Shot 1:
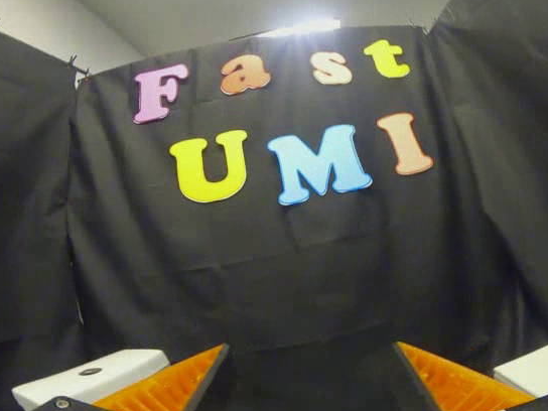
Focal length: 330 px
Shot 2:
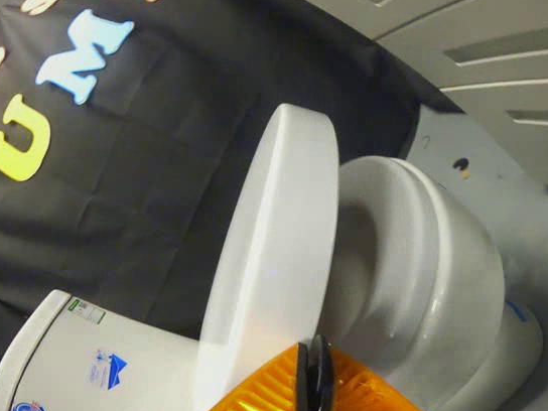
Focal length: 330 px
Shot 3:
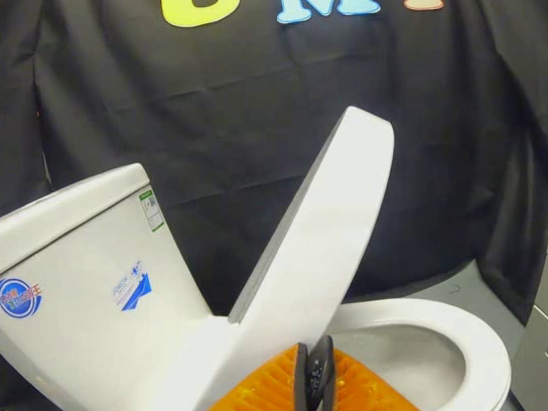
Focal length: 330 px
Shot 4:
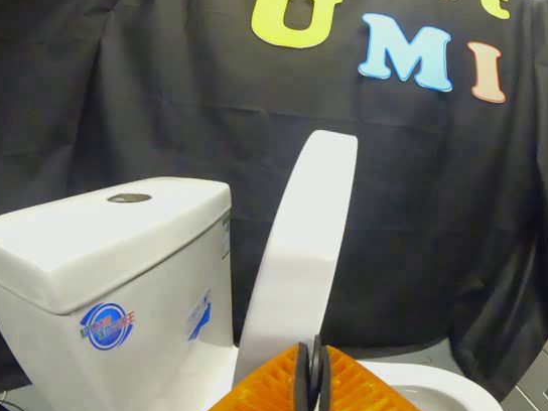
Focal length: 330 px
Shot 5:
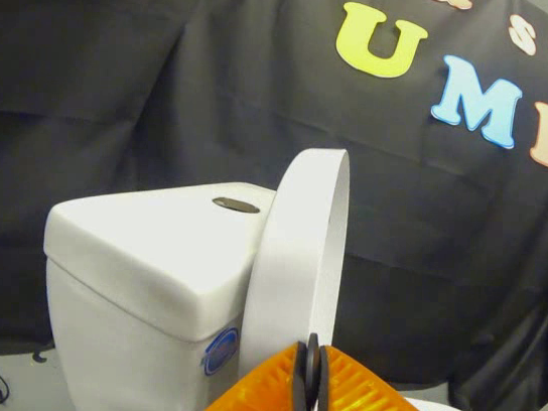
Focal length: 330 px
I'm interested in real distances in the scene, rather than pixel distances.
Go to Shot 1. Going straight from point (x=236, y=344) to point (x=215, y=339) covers 3 inches.
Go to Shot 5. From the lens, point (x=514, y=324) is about 35 inches away.
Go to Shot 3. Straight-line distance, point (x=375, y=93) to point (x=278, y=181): 17 inches.
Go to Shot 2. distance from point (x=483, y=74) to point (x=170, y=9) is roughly 40 inches
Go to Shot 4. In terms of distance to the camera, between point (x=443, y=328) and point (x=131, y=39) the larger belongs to point (x=443, y=328).
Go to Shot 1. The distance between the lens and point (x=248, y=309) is 41 inches.
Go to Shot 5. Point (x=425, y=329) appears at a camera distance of 37 inches.
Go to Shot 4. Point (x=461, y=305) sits 41 inches from the camera.
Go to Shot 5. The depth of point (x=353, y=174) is 37 inches.
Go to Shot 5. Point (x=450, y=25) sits 38 inches from the camera.
